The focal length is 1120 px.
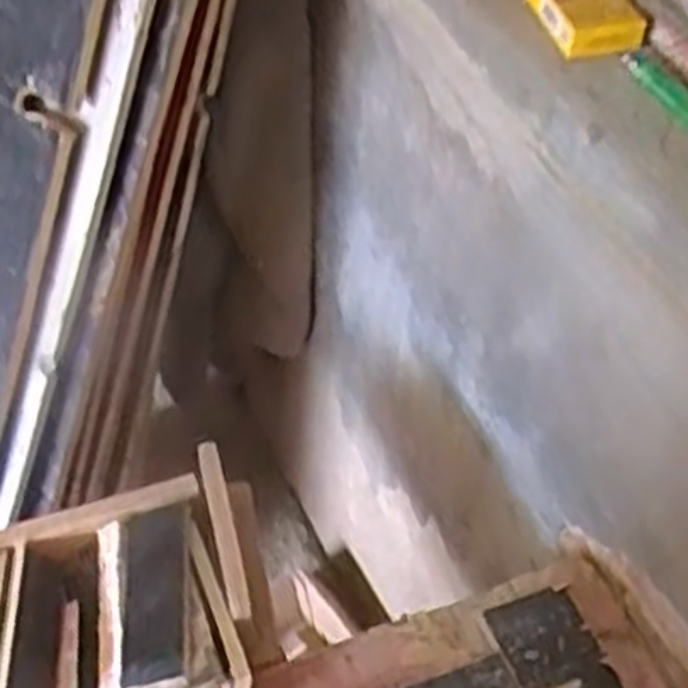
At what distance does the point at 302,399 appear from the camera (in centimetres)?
152.3

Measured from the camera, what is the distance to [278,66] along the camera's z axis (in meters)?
1.253

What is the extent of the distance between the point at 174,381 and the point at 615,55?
985mm

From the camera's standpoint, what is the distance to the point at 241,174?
4.514 ft

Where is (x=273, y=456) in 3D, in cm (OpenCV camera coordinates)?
(-10.3, 16.5, 162.6)

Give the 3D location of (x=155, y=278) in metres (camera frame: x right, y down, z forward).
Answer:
(-0.192, -0.066, 1.147)

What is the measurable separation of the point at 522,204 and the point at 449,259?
18.1 centimetres

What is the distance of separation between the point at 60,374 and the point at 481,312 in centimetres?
40.6

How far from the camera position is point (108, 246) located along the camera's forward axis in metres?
1.025

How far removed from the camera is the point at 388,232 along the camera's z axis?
115.0cm

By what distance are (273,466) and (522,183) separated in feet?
2.858

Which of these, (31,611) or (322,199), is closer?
(31,611)

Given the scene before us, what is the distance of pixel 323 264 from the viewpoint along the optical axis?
130.9 cm

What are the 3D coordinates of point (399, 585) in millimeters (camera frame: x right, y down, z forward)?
(68, 295, 1351)

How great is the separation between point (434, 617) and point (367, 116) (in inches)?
19.65

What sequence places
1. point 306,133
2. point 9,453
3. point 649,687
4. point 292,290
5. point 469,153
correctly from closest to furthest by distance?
1. point 649,687
2. point 469,153
3. point 9,453
4. point 306,133
5. point 292,290

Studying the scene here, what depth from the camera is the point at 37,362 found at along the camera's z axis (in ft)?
3.482

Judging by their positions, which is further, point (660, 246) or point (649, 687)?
point (649, 687)

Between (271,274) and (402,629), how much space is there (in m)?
0.647

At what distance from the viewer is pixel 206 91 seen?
1036 mm

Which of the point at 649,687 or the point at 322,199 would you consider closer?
the point at 649,687

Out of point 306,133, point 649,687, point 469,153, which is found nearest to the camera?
point 649,687

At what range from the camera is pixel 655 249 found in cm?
73.4
